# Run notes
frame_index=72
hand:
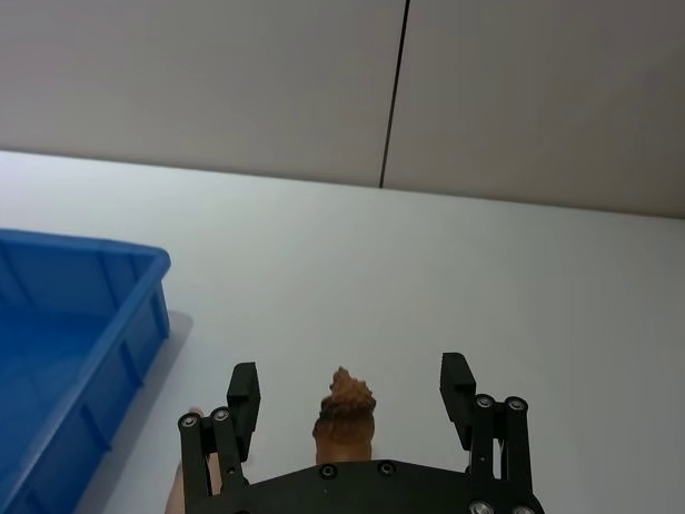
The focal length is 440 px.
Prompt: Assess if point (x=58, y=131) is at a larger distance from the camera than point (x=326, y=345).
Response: yes

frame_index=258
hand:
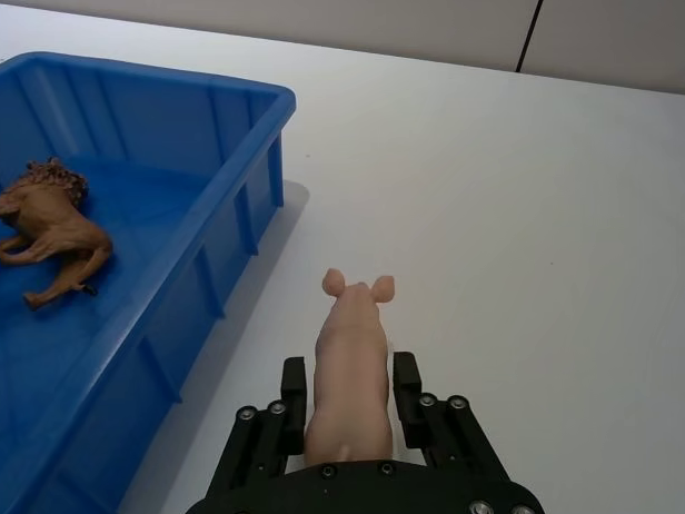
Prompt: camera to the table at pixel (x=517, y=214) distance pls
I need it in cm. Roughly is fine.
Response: 31 cm

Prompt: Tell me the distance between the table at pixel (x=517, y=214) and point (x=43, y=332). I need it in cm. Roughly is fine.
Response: 30 cm

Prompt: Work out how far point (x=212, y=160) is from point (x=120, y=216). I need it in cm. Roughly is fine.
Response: 7 cm

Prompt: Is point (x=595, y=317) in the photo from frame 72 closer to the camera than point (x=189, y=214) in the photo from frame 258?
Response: no

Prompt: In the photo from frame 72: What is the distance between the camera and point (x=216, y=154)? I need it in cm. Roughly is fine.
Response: 57 cm

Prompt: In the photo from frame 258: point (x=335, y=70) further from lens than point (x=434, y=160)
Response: yes

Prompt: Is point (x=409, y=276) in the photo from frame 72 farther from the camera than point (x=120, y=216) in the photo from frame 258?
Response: yes

